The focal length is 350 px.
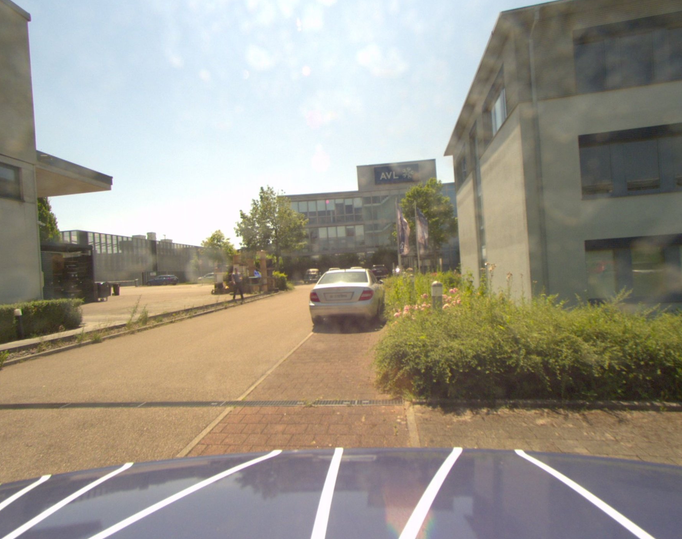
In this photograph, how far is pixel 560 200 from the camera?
35.2 ft

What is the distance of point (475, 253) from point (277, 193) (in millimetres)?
25094

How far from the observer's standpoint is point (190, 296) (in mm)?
24236

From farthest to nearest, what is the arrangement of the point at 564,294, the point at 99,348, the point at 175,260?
the point at 175,260 > the point at 564,294 > the point at 99,348

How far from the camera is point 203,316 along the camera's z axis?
1354cm

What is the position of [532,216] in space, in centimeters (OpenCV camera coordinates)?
(593, -163, 1089)

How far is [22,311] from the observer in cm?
852

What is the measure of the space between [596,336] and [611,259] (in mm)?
8498

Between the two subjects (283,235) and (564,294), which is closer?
(564,294)

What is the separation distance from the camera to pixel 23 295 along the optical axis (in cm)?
959

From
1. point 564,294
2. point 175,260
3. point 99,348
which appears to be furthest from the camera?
point 175,260

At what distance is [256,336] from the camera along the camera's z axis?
8878 mm

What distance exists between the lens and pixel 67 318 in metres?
9.53

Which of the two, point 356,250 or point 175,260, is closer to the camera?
point 356,250

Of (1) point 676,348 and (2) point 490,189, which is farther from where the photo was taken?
(2) point 490,189

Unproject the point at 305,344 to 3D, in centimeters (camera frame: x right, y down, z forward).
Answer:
(-76, 162, 755)

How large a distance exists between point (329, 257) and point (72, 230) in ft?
134

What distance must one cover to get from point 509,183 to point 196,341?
37.1 ft

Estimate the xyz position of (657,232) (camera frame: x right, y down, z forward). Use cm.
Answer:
(924, -107, 1029)

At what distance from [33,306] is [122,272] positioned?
60.0 m

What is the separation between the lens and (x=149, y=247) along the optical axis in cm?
6892

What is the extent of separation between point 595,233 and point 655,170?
254 cm

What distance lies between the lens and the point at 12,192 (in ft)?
31.4
